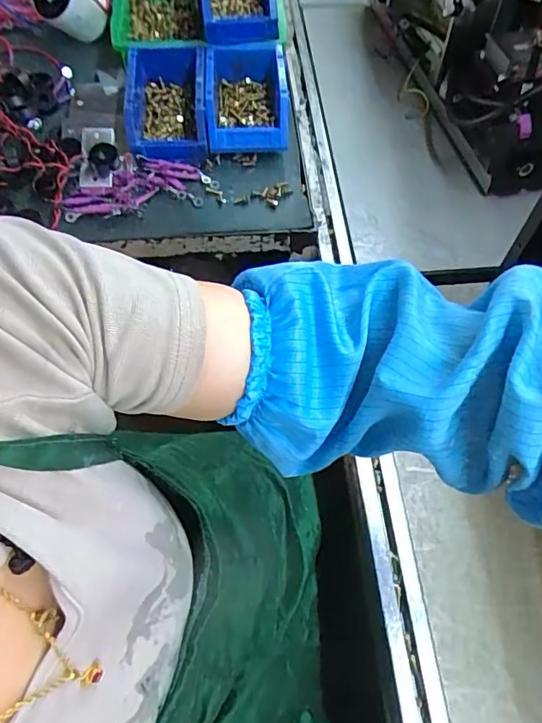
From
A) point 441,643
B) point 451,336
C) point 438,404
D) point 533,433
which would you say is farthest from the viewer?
point 441,643

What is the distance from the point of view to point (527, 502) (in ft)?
0.751

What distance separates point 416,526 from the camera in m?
0.500

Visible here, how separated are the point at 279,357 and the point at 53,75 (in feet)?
2.480

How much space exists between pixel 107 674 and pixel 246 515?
308mm

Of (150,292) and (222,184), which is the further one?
(222,184)

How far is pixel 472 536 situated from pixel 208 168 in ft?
1.814

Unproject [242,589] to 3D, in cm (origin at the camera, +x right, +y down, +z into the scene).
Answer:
(-2.8, 22.8, 51.4)

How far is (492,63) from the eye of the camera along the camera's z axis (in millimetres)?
704

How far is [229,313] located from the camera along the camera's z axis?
0.267 metres

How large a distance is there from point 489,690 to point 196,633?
1.014ft

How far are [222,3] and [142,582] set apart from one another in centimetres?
77.7

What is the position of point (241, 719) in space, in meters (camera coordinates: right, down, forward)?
(-0.029, 0.354, 0.504)

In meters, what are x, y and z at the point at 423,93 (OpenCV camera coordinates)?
(0.236, -0.415, 0.786)

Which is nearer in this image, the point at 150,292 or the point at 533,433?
the point at 533,433

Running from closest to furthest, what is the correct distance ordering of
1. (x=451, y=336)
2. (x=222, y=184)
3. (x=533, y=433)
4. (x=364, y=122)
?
(x=533, y=433)
(x=451, y=336)
(x=222, y=184)
(x=364, y=122)

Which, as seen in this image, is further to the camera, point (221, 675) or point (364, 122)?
point (364, 122)

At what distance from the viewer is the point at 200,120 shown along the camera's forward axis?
0.665 m

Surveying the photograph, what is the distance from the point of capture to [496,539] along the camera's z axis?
19.57 inches

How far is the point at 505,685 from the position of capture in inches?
17.15

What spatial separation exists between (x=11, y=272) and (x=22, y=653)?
6.02 inches

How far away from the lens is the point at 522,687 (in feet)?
1.425

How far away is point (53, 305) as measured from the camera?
21.2 centimetres
